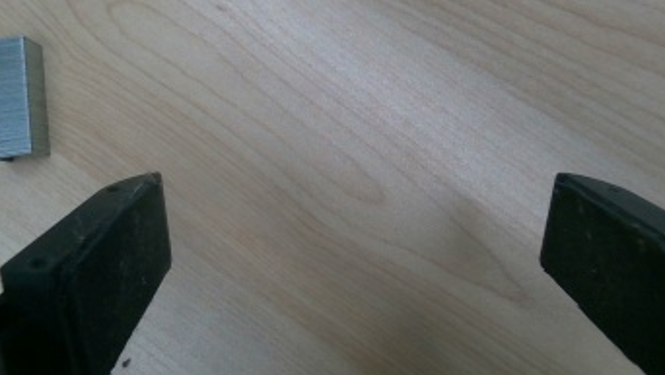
How far off is the staples located at [14, 98] from whoever took this picture?
Options: 0.119 meters | 0.178 meters | 0.265 meters | 0.396 meters
Answer: 0.119 meters
Looking at this photo, what's the depth of pixel [415, 72]?
Options: 0.126 meters | 0.072 meters | 0.223 meters
Answer: 0.126 meters
Pixel [611, 199] and pixel [191, 113]: which is further from the camera?
Options: pixel [611, 199] | pixel [191, 113]
Answer: pixel [191, 113]
Are the camera and pixel [514, 133] separated by more than 0.06 meters?
Options: No | Yes
Answer: Yes
